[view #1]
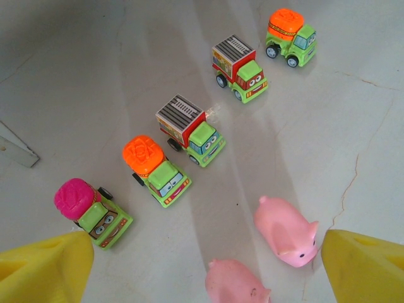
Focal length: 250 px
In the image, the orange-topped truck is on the right.
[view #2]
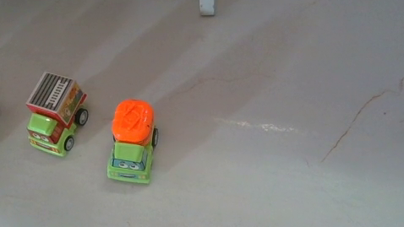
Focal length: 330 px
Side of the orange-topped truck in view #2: left.
